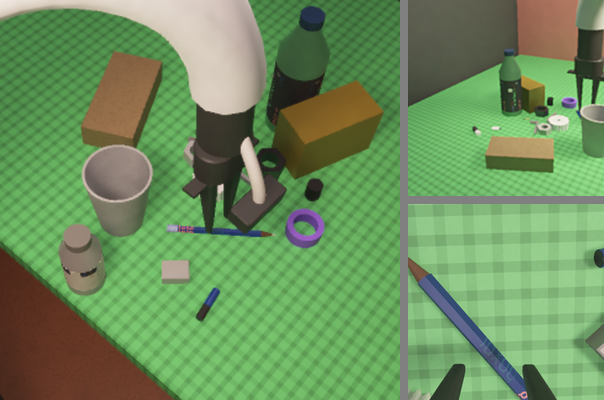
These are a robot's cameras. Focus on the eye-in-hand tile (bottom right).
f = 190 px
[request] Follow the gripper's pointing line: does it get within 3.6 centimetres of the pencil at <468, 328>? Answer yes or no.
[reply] yes
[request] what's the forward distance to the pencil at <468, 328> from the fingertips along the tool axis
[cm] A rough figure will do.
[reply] 2 centimetres
